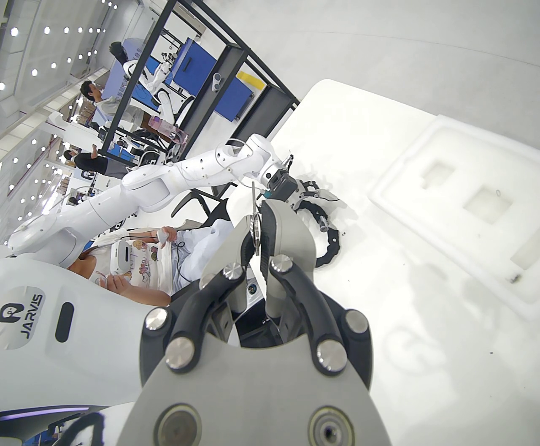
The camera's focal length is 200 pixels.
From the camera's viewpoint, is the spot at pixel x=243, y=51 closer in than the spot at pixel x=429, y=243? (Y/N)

N

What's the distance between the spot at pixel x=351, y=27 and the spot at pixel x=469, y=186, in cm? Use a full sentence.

A string stretched from the spot at pixel x=351, y=27 to the spot at pixel x=469, y=186 would measure 218.6 centimetres.

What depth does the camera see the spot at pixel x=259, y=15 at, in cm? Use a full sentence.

From where the picture was taken, the spot at pixel x=259, y=15 is about 327.9 centimetres away.

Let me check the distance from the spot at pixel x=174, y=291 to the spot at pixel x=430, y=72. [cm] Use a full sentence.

The 3D distance between the spot at pixel x=174, y=291 and the spot at pixel x=430, y=72 comes to 189.9 centimetres.

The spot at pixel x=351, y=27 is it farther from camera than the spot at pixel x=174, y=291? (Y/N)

Y

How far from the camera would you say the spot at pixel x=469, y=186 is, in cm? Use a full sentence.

The camera sees the spot at pixel x=469, y=186 at a depth of 31.0 centimetres.

